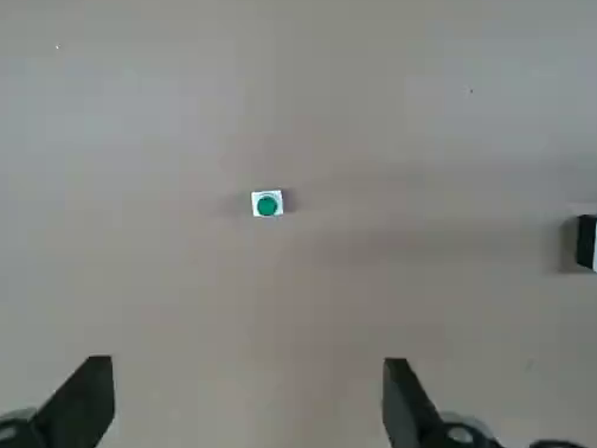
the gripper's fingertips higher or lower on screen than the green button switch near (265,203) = lower
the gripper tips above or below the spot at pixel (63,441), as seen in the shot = above
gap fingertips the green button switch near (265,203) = 40.8 cm
